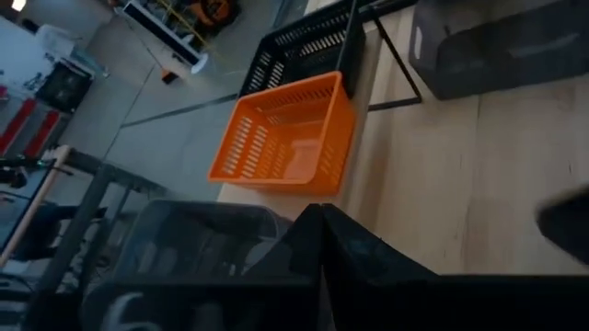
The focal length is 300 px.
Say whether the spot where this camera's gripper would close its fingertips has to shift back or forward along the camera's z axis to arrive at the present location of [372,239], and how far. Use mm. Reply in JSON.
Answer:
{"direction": "back", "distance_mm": 34}

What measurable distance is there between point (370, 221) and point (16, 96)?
578.5 centimetres

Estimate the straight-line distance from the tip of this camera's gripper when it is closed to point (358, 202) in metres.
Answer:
0.34

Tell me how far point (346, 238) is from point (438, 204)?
1.105ft

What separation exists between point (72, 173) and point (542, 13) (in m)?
2.82

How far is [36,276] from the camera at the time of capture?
2.12 m

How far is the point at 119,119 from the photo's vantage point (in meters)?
4.34

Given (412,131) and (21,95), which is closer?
(412,131)

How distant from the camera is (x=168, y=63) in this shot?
403.2cm

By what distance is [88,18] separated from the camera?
15.629 feet

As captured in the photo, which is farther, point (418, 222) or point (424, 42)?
point (424, 42)

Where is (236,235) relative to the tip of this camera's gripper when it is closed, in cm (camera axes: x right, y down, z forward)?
(-7.8, 5.7, 22.7)

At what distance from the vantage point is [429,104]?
1.444 feet

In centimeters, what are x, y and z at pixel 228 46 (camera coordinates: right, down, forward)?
(-78.5, -141.2, 342.7)

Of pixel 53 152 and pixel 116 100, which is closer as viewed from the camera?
pixel 53 152

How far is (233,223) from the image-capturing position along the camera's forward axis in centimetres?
29.1

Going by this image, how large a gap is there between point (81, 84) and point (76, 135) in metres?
0.85

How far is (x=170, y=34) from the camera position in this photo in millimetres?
3513

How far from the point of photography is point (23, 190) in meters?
2.19

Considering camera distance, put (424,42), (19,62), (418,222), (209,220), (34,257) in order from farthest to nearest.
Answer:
(19,62)
(34,257)
(424,42)
(418,222)
(209,220)

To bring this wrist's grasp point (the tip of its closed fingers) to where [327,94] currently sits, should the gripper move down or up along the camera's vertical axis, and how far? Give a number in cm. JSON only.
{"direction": "up", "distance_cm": 9.4}

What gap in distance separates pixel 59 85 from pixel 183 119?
2926 mm

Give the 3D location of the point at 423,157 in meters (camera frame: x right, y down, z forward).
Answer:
(0.175, -0.015, 0.408)

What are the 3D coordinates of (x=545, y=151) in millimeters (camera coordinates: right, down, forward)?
(275, -19, 325)

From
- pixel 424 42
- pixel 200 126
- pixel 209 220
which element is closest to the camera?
pixel 209 220

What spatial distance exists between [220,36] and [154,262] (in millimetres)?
3957

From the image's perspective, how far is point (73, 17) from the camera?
4634mm
